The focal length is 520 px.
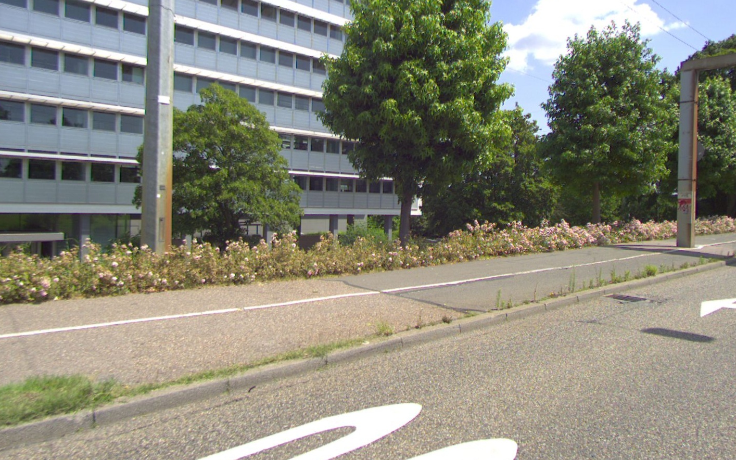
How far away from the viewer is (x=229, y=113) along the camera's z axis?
23.1m

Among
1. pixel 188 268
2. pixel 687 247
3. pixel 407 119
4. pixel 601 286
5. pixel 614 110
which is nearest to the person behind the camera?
pixel 188 268

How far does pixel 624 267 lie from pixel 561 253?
2.20 m

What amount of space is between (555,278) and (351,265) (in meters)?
3.72

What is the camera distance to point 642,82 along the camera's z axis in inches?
749

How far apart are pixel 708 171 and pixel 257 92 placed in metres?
31.2

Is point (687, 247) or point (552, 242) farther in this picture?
point (687, 247)

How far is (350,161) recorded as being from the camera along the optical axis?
12.7m

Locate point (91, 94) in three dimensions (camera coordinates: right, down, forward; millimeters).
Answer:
(-18537, -8681, 33424)

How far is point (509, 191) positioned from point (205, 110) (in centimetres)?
2585

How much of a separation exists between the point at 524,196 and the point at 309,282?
32.1 m

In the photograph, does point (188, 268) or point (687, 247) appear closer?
point (188, 268)

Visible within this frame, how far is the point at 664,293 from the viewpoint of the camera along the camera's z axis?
29.9ft

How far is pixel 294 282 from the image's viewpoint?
8503mm

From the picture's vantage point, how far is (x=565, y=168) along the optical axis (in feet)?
63.5

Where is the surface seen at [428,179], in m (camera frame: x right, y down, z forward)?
(1.66, -1.37, 14.36)

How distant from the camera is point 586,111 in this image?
66.7 ft

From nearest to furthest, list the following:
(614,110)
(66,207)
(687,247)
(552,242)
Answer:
(552,242) → (687,247) → (614,110) → (66,207)

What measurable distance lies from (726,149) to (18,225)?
134 feet

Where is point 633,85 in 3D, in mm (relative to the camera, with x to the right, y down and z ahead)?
(9703, -5114, 19095)

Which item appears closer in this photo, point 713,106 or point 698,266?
point 698,266

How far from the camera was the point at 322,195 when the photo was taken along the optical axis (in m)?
46.7

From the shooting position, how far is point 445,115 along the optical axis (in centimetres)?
1124
